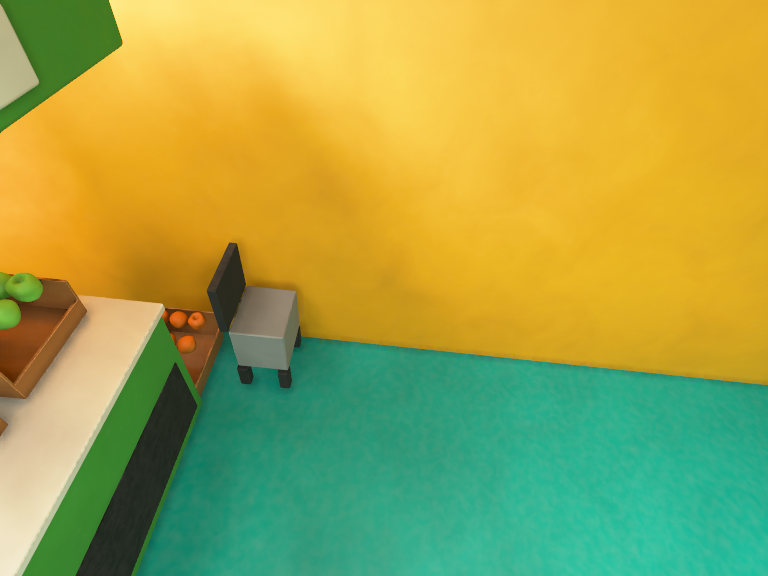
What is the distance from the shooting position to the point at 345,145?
1.675m

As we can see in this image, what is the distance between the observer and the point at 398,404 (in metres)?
2.397

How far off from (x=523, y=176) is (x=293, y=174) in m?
0.956

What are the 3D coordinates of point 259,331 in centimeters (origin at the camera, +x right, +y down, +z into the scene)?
(-61.0, 21.3, 206.8)

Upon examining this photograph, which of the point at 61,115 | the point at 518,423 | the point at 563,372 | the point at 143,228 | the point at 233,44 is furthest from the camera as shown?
the point at 563,372

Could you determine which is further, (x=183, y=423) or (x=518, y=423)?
(x=518, y=423)

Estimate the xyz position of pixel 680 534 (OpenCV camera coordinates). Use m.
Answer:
(1.453, 1.208, 2.068)

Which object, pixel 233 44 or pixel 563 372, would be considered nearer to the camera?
pixel 233 44

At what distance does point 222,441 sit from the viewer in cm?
216.9

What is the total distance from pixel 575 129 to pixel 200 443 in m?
2.228

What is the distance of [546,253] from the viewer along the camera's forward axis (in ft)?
6.636

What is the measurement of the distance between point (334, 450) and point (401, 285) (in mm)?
927

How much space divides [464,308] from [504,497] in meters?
0.977

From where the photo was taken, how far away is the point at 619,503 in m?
2.141

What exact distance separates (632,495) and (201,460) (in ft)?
7.211

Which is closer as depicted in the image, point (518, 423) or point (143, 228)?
point (143, 228)

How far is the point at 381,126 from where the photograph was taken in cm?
160.8

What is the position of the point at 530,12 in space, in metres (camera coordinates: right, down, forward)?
(0.454, -0.853, 1.307)

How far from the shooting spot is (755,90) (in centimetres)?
143.2

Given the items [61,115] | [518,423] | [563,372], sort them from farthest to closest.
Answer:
1. [563,372]
2. [518,423]
3. [61,115]

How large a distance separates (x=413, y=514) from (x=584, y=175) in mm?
1707

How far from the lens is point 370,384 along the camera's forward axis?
246.7 centimetres

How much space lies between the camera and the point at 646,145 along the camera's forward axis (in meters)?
1.598
